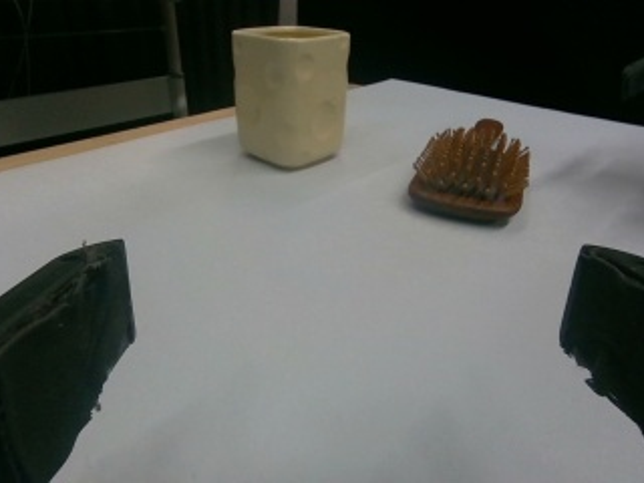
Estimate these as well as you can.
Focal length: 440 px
(1) Please report the distance between the lens and the point at x=55, y=29. In meters, please.
Solution: 1.559
(2) Who is nearer to the camera, the point at x=339, y=208 or the point at x=170, y=425?
Solution: point at x=170, y=425
(3) Along the viewing direction, how far away is the point at x=562, y=284? In meters, please.
Solution: 0.263
(4) What is the depth value of the point at x=155, y=41? In meters, please.
Solution: 1.849
